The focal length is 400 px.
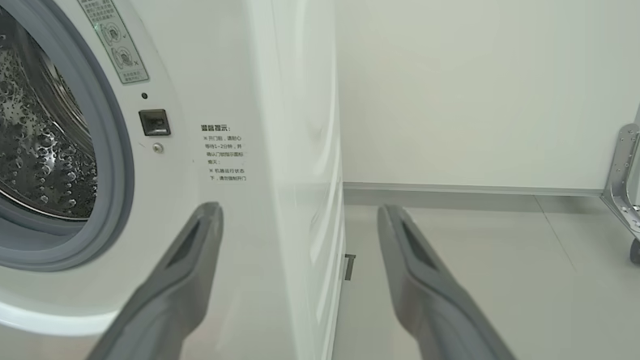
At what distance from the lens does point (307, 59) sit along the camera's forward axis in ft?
1.331

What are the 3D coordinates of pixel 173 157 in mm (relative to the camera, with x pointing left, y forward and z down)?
(120, 314, -19)

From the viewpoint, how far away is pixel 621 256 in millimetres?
830

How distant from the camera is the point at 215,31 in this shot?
0.835 feet

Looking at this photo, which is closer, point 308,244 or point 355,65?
point 308,244

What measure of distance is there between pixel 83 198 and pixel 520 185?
886 millimetres

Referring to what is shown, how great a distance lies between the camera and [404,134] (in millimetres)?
924

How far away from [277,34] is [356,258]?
648mm

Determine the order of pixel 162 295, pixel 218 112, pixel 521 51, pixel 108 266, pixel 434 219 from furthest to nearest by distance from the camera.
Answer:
1. pixel 434 219
2. pixel 521 51
3. pixel 108 266
4. pixel 218 112
5. pixel 162 295

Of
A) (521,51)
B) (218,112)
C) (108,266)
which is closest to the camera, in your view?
(218,112)

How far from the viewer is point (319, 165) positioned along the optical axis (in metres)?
0.478

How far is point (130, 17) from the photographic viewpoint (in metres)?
0.268

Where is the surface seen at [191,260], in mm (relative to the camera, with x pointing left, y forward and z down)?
(29, 85, 18)

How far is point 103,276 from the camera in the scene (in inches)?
15.36

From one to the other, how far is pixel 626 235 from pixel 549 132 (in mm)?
282

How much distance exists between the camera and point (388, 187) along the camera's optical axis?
99.3 centimetres

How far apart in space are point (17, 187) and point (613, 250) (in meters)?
1.069

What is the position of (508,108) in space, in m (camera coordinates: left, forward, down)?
(-0.386, 0.871, -0.150)

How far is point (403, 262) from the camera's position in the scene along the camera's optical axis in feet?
0.317

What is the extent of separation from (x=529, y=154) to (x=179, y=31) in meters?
0.850

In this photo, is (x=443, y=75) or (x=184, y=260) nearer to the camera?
(x=184, y=260)

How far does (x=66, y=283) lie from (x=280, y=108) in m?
0.314

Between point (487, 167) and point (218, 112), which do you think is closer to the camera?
point (218, 112)
